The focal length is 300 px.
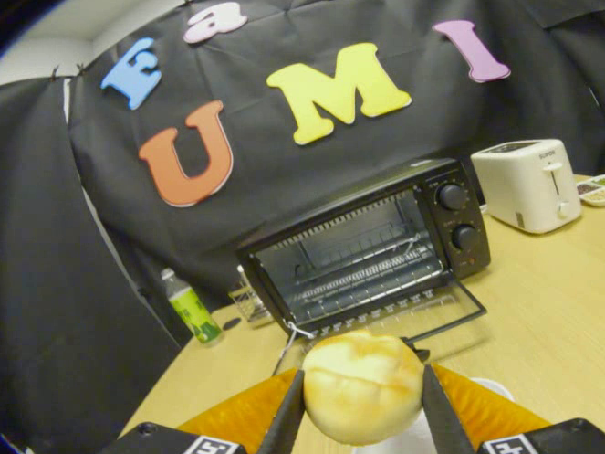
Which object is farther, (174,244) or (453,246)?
(174,244)

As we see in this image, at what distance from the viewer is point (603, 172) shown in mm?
619

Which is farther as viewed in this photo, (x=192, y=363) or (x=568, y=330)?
(x=192, y=363)

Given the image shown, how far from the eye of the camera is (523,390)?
0.521 ft

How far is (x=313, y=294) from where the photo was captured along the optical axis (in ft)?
1.578

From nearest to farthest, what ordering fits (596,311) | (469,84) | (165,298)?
(596,311) < (469,84) < (165,298)

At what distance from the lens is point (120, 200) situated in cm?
87.1

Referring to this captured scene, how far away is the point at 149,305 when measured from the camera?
893 millimetres

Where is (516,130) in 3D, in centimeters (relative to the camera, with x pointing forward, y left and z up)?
(68.4, -60.6, 36.3)

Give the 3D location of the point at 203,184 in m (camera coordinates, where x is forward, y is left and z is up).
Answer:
(0.840, 0.292, 0.148)

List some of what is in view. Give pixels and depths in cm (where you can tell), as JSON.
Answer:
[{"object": "white pop-up toaster", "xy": [527, 184], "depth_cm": 36.9}, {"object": "green bottle", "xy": [192, 309], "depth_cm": 57.6}, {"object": "pale round bun", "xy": [361, 385], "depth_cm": 10.6}, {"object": "black toaster oven", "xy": [367, 246], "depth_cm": 59.7}, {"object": "clear container", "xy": [248, 305]}]

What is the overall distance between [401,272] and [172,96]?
0.953 meters

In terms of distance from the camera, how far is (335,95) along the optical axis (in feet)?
2.547

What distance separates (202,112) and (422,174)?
76.0 cm

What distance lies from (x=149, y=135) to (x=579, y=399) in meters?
1.172

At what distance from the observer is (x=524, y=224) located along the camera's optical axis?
410mm

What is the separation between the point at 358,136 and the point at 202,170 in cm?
45.4

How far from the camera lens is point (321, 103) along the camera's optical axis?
0.784 metres
